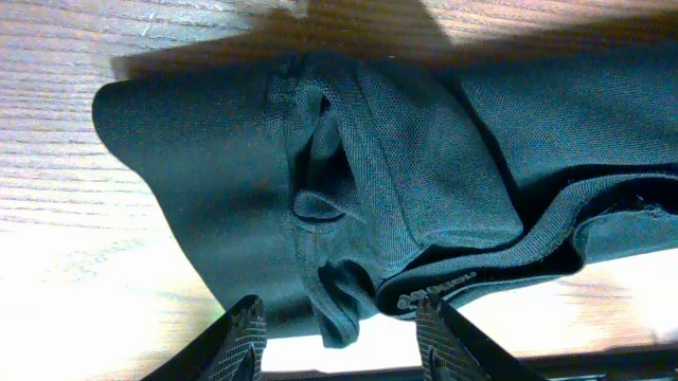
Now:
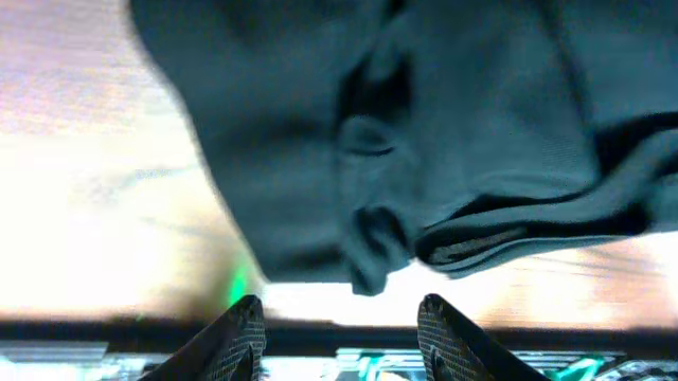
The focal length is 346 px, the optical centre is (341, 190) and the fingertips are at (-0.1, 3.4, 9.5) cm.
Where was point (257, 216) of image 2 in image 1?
[229, 280]
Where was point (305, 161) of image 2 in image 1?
[267, 228]
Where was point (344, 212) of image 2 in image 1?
[309, 269]
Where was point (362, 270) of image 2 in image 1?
[334, 321]
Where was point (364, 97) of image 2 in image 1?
[311, 175]
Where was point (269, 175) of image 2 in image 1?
[235, 241]
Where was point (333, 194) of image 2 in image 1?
[295, 255]
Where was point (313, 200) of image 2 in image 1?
[278, 261]
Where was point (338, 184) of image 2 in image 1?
[299, 247]
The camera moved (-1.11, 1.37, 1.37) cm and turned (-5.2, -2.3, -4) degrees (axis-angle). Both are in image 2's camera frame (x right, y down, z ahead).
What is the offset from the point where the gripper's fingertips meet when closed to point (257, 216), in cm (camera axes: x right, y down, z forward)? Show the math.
In image 1: (229, 280)
Lens distortion: small, but the shift is too small to rely on once the turn is undone
Estimated depth ≈ 19.1 cm
Right of the camera = (x - centre x) × depth / focal length = (257 - 341) × 19.1 / 346 = -4.6 cm
Down from the camera = (y - centre y) × depth / focal length = (216 - 190) × 19.1 / 346 = 1.4 cm
Offset = (right, down, depth) - fingertips = (-4.6, 1.4, 19.1) - (-0.1, 3.4, 9.5) = (-4.5, -2.0, 9.6) cm
Between the fingers? no
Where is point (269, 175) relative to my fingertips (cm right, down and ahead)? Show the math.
In image 1: (235, 241)
Lens distortion: small
Corrected for the turn = (235, 241) rotated by (5.2, 2.3, 4) degrees = (249, 202)
Shift in y = 202 - 175 = 27 px
Pixels from centre = 202 - 190 = 12 px
Depth = (focal length × move down - pixels from centre × move ahead) / shift = (346 × 1.37 - 12 × 1.37) / 27 = (474.02 - 16.44) / 27 = 457.58 / 27 = 16.9 cm
Right of the camera = (x - centre x) × depth / focal length = (269 - 341) × 16.9 / 346 = -3.5 cm
Down from the camera = (y - centre y) × depth / focal length = (175 - 190) × 16.9 / 346 = -0.7 cm
Offset = (right, down, depth) - fingertips = (-3.5, -0.7, 16.9) - (-0.1, 3.4, 9.5) = (-3.4, -4.1, 7.4) cm
Between the fingers? no
